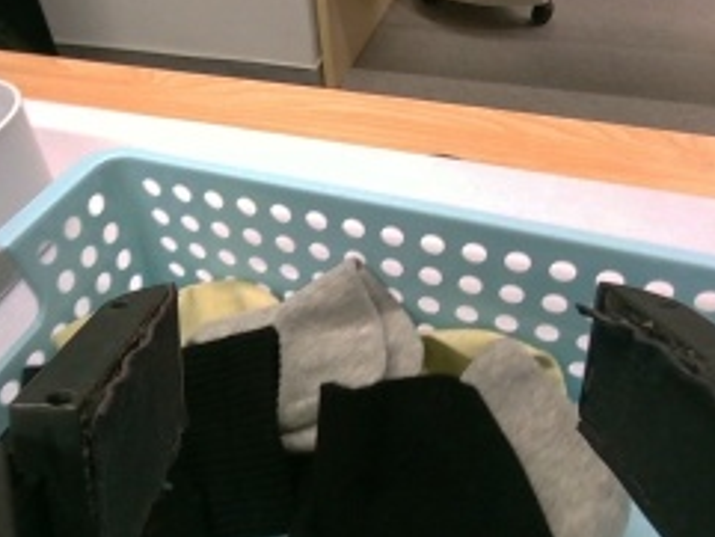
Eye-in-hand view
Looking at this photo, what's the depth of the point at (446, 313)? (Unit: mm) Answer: About 251 millimetres from the camera.
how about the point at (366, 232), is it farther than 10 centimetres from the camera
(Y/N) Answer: Y
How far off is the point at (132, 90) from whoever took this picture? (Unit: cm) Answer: It's roughly 50.1 centimetres from the lens.
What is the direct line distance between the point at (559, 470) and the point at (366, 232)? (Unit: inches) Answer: I'd say 4.1 inches.
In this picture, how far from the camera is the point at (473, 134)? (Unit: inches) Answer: It's about 17.1 inches away.
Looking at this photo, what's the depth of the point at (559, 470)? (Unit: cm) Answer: The camera is 19.9 centimetres from the point at (559, 470).
